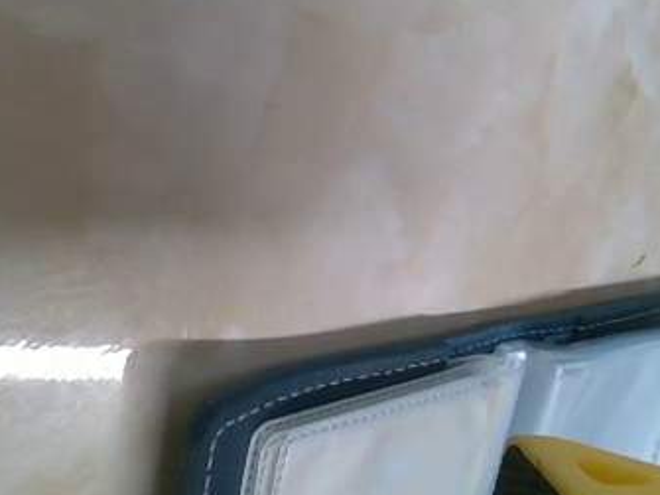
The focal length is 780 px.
(1) Which is more close to camera, the spot at pixel 619,10 or the spot at pixel 215,277?
Solution: spot at pixel 215,277
(2) Of the two, the spot at pixel 635,135 and the spot at pixel 52,97, which one is farther back?
Solution: spot at pixel 635,135
(3) Determine whether the spot at pixel 170,338 is positioned at a distance of less than 4.7 centimetres from the camera.
Solution: no
